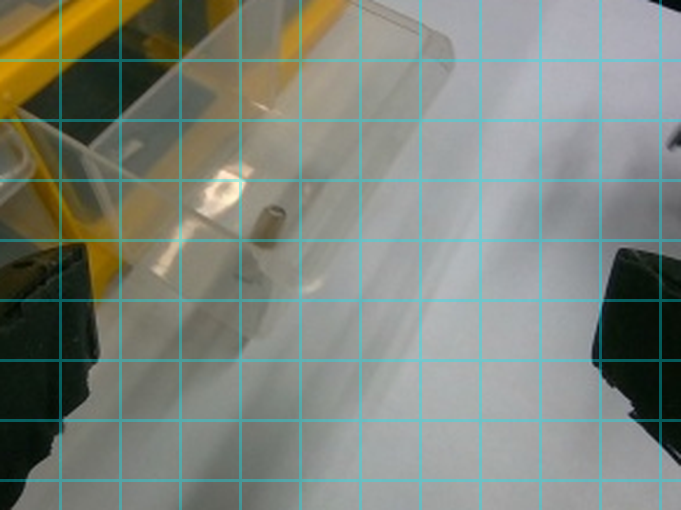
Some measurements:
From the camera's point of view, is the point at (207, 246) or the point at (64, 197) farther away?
point at (64, 197)
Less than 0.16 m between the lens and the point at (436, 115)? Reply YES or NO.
NO
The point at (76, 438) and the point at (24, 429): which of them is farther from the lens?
point at (76, 438)
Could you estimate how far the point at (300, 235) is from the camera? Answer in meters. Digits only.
0.144
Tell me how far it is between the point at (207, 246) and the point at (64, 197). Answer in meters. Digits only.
0.069
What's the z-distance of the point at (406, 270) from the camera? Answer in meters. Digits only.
0.260
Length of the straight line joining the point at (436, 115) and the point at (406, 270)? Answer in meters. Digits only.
0.112
